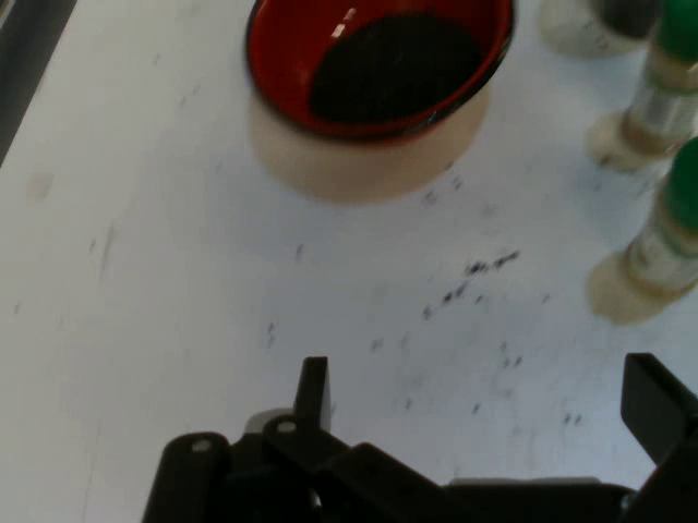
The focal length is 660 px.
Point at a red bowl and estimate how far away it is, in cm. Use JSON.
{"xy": [289, 32], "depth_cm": 42.2}
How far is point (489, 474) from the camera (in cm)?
32.5
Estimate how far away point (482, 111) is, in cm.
40.7
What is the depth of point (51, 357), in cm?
39.4
